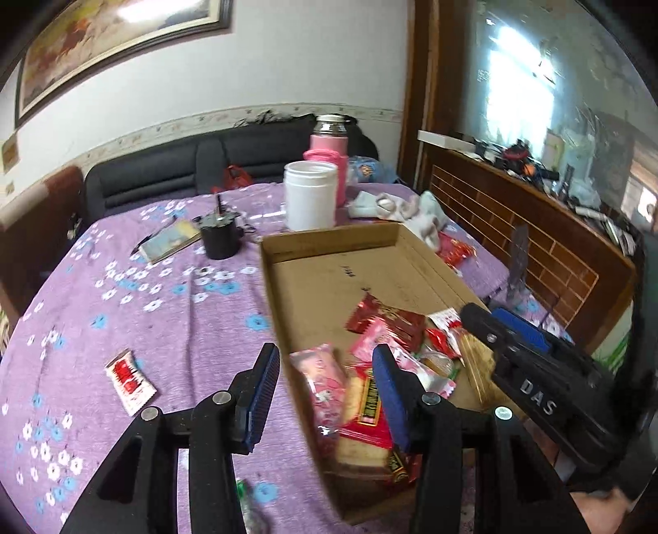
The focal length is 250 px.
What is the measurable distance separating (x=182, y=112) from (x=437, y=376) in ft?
5.704

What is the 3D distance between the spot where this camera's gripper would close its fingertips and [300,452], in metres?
0.099

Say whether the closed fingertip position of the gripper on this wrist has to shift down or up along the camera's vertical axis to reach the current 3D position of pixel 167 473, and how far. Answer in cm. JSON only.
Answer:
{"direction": "down", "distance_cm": 2.1}

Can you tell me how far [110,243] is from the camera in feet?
1.263

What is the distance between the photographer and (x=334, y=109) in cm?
136.6

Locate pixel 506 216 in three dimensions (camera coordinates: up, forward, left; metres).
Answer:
(0.252, 0.751, -0.687)

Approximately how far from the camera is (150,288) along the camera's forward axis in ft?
0.956

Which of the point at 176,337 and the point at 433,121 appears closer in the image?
the point at 176,337

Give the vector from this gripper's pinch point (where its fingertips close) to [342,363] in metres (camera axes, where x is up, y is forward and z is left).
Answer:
(-0.038, 0.090, -0.016)

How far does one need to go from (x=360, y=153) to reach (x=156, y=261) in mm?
1337

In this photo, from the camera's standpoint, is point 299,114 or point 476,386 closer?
point 476,386

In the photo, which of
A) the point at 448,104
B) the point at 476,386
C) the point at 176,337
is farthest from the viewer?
the point at 448,104

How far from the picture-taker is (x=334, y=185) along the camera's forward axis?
37.1cm

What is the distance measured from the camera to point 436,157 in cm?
110.7

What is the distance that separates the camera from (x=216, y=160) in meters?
1.143

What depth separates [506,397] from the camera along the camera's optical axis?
177 mm

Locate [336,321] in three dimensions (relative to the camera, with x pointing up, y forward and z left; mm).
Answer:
(-39, 258, -11)

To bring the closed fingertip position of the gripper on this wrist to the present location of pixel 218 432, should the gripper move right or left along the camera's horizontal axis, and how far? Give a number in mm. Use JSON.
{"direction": "left", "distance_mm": 30}

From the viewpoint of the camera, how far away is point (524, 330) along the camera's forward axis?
142 millimetres

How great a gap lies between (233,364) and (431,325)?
8.04 inches

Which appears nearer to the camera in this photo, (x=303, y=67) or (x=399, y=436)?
(x=399, y=436)

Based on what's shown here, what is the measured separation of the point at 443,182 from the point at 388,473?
1279mm

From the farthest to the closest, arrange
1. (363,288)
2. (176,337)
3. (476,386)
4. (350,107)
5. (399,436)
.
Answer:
1. (350,107)
2. (363,288)
3. (176,337)
4. (476,386)
5. (399,436)

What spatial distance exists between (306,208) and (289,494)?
0.361 m

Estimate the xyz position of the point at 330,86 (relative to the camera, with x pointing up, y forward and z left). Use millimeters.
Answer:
(1264, 1260, -36)

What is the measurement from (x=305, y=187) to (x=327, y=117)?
0.171 metres

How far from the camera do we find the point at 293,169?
14.21 inches
